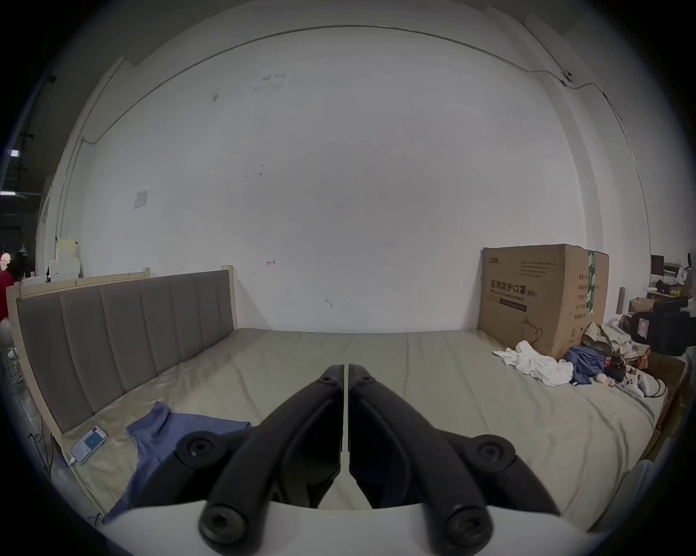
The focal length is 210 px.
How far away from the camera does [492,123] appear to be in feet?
3.222

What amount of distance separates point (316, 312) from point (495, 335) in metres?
1.029

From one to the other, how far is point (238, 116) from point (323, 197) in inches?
38.12

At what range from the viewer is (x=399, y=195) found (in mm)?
1078

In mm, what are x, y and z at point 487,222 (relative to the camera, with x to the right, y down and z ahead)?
(868, -351, 1068)

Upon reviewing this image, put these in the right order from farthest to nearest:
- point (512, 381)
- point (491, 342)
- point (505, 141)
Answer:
1. point (505, 141)
2. point (491, 342)
3. point (512, 381)

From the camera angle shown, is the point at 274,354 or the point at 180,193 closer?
the point at 274,354

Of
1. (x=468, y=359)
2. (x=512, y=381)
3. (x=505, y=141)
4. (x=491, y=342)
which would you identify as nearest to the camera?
(x=512, y=381)

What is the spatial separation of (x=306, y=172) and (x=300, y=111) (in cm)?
49.3

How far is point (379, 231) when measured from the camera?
110.2cm

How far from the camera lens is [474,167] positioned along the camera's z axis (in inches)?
40.71

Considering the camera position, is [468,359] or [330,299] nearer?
[468,359]

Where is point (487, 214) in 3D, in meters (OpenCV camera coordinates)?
(0.875, -0.405, 1.062)

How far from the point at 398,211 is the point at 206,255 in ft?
4.009

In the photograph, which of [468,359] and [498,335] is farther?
[498,335]

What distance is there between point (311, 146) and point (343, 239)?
610 mm

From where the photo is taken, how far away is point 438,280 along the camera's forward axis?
1.115 metres

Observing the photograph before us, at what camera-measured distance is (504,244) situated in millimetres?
1075

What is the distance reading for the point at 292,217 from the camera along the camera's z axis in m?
1.110

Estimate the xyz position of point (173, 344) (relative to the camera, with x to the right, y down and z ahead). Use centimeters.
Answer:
(-70.0, 26.3, 60.3)

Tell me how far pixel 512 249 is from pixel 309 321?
1.166 metres

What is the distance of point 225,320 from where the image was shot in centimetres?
102.0

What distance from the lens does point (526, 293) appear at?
71.0cm
